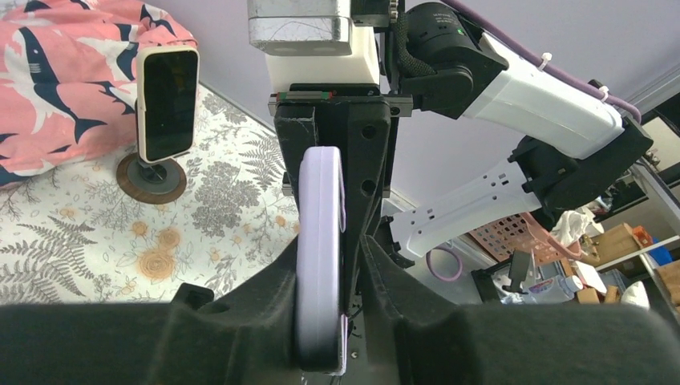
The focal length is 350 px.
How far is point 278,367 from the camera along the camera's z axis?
0.072m

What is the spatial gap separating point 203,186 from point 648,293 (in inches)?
166.20

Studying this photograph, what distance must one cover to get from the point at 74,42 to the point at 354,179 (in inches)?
19.81

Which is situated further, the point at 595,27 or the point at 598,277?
the point at 598,277

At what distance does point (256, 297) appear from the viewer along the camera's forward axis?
0.265ft

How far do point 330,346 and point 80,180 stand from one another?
19.87 inches

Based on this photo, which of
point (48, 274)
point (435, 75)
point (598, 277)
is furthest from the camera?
point (598, 277)

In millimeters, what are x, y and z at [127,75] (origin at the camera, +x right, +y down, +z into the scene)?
(-329, -185, 525)

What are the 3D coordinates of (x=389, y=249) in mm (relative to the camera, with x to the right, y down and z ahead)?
(69, 77, 504)

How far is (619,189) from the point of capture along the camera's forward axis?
411.2cm

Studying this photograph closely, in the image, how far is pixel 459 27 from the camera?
0.259m

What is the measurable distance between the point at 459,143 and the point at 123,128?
2.097ft

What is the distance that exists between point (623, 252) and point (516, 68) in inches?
169.26

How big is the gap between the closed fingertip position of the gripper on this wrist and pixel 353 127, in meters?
0.062

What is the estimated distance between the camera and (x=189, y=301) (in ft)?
0.790

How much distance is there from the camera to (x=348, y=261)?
0.674 ft

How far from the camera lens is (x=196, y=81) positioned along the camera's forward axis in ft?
1.438

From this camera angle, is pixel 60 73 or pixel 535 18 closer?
pixel 60 73

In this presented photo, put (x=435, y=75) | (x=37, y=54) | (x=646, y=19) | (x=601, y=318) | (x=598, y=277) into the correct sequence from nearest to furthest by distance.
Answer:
(x=601, y=318)
(x=435, y=75)
(x=37, y=54)
(x=646, y=19)
(x=598, y=277)

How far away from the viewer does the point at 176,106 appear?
0.433 meters

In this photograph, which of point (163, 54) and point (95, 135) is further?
point (95, 135)

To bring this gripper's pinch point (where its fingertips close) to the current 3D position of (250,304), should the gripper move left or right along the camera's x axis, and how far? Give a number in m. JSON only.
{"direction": "left", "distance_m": 0.018}

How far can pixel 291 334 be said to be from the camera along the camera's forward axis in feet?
0.296

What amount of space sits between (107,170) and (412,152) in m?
0.596

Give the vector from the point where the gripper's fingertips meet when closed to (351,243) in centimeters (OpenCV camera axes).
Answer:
(0.8, 0.9, 5.6)

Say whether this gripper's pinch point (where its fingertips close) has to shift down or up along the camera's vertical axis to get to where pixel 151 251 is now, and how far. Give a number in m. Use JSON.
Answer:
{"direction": "down", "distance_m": 0.055}

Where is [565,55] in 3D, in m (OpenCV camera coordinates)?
(0.403, -0.252, 0.612)
